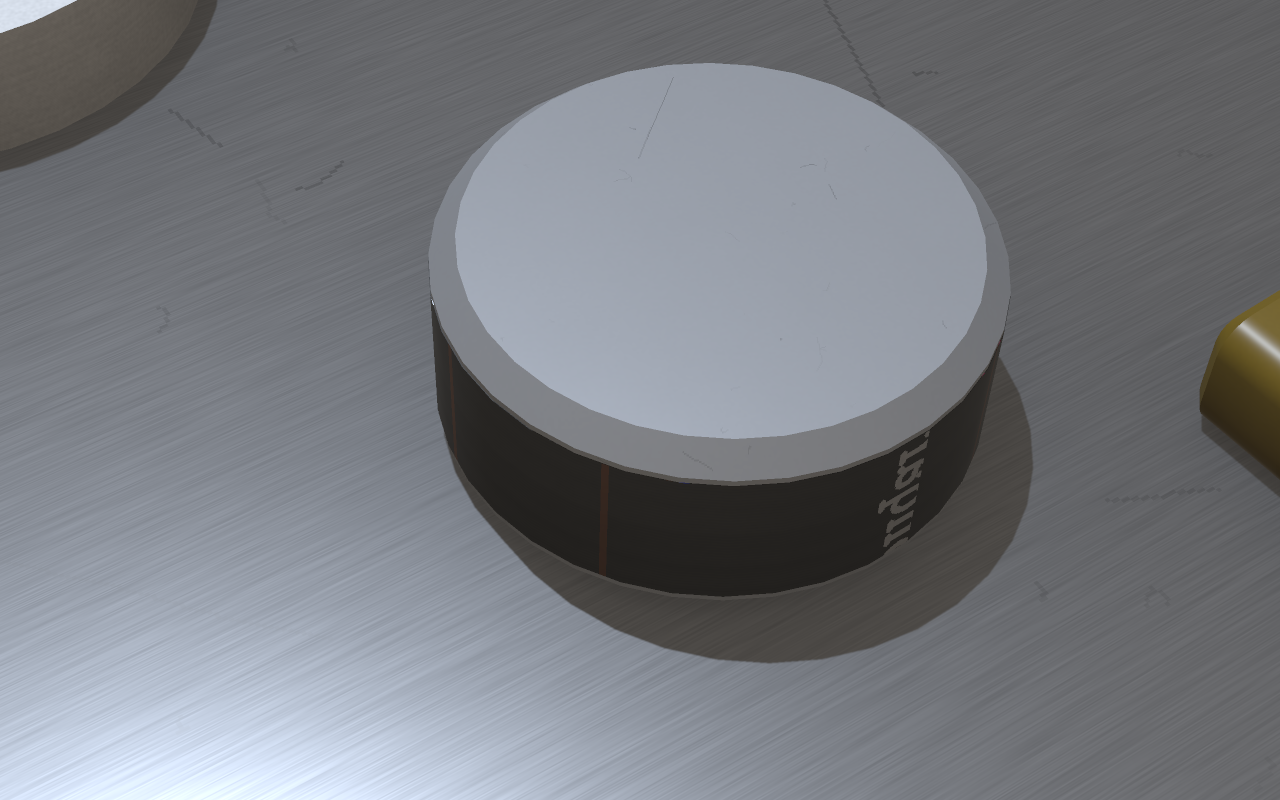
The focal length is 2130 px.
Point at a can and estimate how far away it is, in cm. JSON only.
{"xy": [715, 329], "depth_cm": 29.7}
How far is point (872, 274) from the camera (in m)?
0.305
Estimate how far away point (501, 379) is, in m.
0.293
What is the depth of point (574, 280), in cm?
30.2
